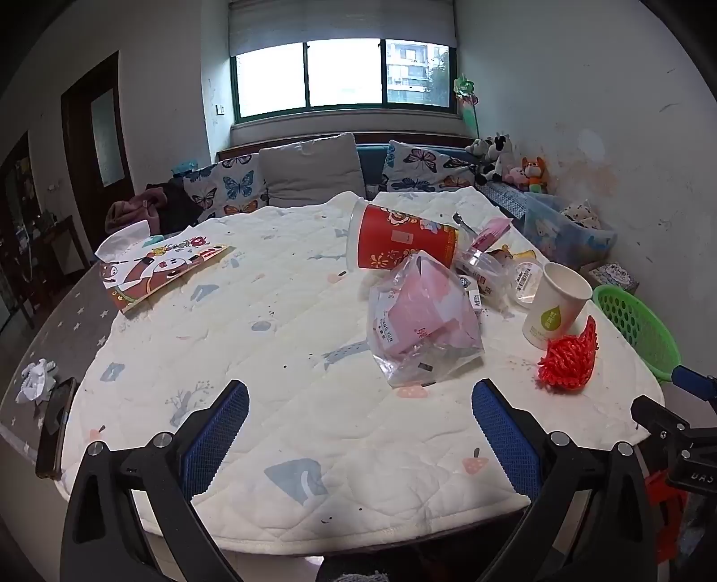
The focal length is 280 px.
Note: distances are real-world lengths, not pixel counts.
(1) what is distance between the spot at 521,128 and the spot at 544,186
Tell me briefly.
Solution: About 0.450 m, straight-line.
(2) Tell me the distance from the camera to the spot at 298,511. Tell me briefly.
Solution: Depth: 0.157 m.
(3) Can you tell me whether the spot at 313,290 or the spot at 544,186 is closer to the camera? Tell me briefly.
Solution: The spot at 313,290.
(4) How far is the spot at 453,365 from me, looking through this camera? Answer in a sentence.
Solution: That's 0.242 m.
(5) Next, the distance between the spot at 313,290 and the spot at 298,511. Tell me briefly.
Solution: roughly 0.279 m
